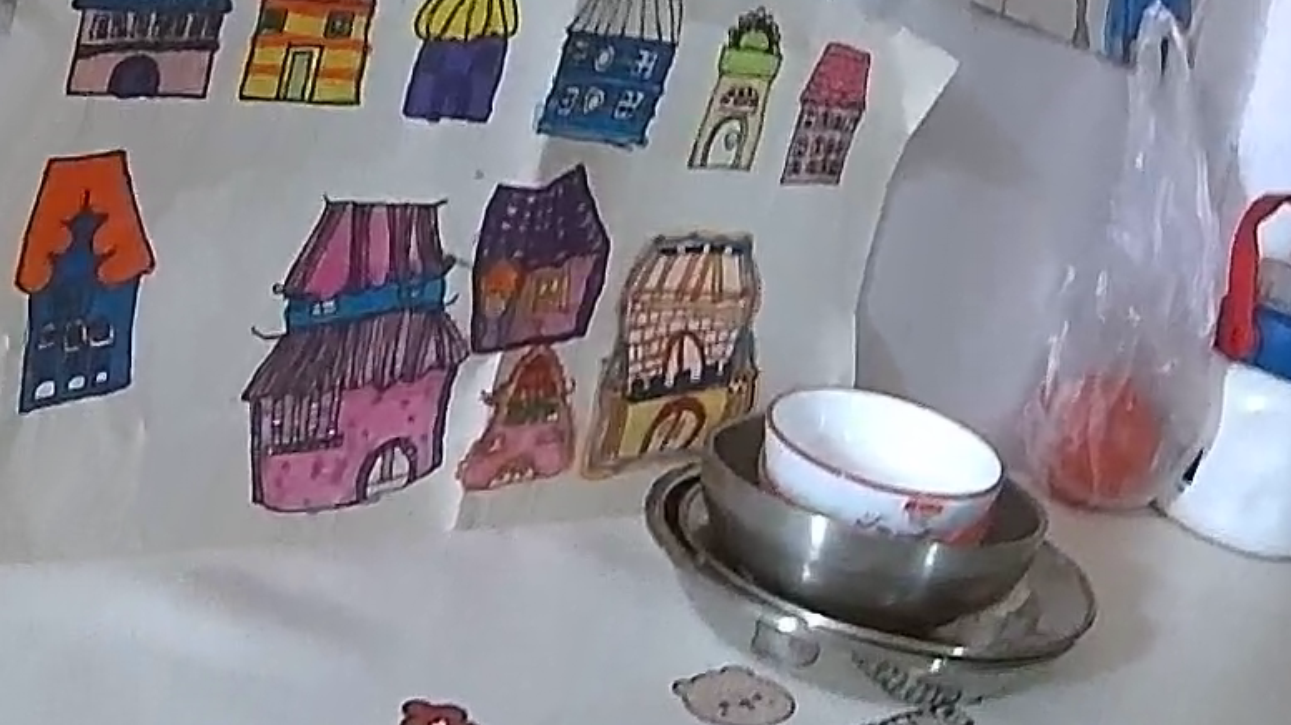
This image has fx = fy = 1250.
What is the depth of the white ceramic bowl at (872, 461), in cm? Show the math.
Actual size ≈ 8.7 cm
Edge pixels: (766, 425), (995, 501)
Size in the image = √((995 − 766)² + (501 − 425)²) = 241 px
Distance = focal length × actual size ÷ size in the image = 1250 × 8.7 ÷ 241 = 45.1 cm
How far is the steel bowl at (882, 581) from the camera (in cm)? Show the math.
Actual size ≈ 11.5 cm
Edge pixels: (704, 492), (1024, 577)
Size in the image = √((1024 − 704)² + (577 − 492)²) = 331 px
Distance = focal length × actual size ÷ size in the image = 1250 × 11.5 ÷ 331 = 43.4 cm
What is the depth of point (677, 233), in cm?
48.7
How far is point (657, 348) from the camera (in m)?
0.502
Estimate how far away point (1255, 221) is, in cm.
60.2
